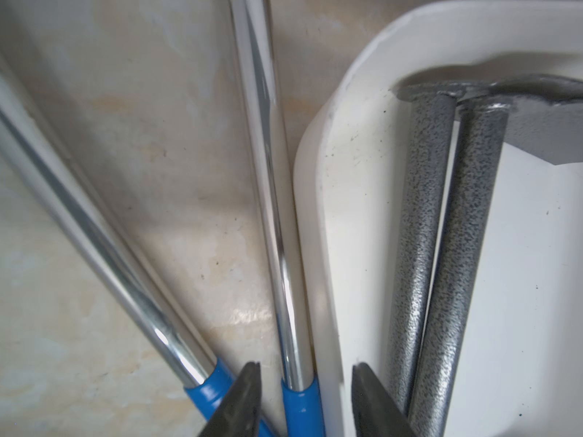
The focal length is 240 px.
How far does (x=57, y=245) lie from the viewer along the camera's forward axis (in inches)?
5.27

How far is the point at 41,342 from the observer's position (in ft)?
0.463

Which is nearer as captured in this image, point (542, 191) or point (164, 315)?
point (164, 315)

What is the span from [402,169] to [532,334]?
21.3 centimetres

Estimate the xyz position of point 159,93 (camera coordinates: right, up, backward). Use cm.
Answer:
(-6.9, 6.1, -13.1)

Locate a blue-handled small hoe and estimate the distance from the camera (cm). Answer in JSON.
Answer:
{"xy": [278, 227], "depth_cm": 13.5}

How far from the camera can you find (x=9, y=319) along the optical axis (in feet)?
0.444

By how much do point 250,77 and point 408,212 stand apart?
4.33 inches

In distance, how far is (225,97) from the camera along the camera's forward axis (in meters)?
0.138

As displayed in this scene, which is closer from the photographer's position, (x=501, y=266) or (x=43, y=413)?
(x=43, y=413)

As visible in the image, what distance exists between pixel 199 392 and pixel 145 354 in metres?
0.042

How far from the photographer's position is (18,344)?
13.9 centimetres

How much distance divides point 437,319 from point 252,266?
12.0 centimetres

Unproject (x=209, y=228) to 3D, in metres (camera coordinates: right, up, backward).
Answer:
(-0.049, -0.006, -0.150)

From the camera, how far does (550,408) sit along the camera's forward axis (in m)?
0.251

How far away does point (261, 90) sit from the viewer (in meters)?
0.118

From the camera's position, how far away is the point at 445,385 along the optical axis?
151mm

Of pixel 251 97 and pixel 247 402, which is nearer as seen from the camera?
pixel 247 402
